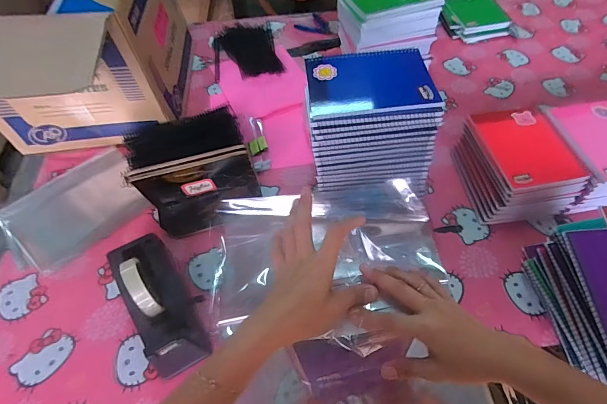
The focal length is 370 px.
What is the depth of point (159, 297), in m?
0.521
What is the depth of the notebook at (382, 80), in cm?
58.7
